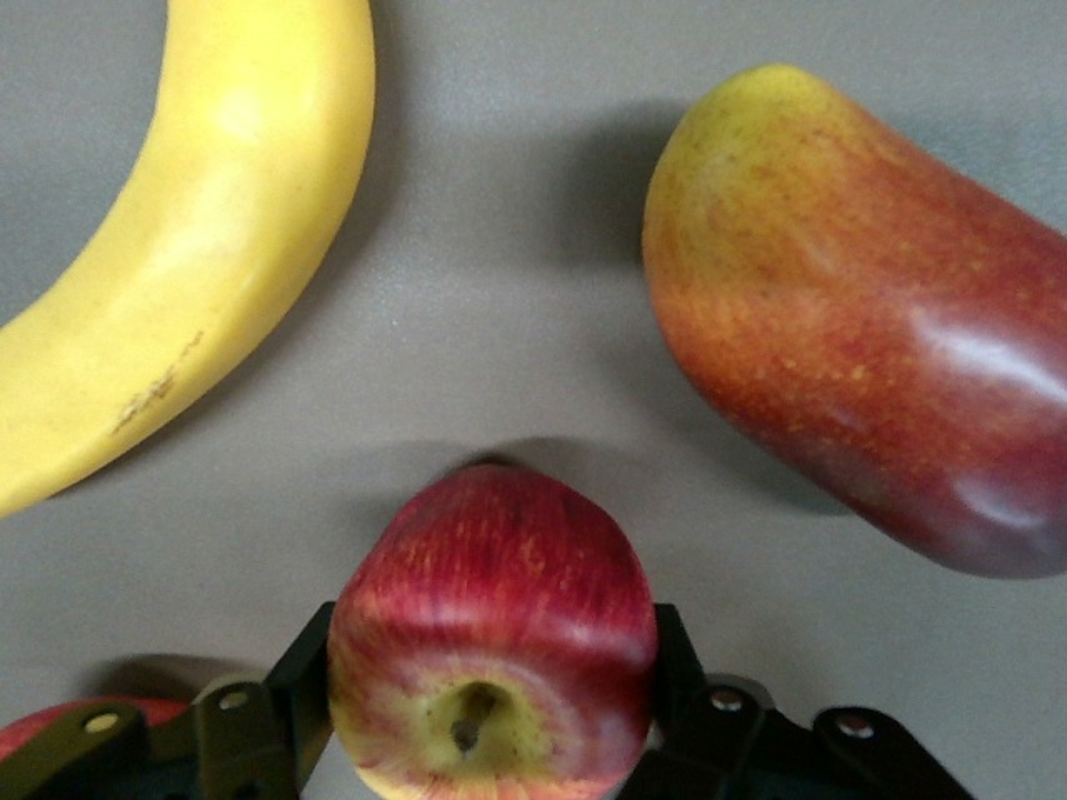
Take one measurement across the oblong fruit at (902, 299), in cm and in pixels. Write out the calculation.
Actual size ≈ 6.0 cm
Endpoints: (795, 467), (977, 184)
Apparent size = sqrt((977 - 795)^2 + (467 - 184)^2) = 336 px
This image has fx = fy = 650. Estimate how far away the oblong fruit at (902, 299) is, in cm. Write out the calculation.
Depth = focal length * actual size / apparent size = 650 * 6.0 / 336 = 11.6 cm
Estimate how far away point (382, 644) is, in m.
0.118
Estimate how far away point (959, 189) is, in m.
0.112
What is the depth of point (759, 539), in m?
0.180
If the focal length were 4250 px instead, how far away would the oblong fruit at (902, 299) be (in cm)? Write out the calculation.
Depth = focal length * actual size / apparent size = 4250 * 6.0 / 336 = 75.9 cm
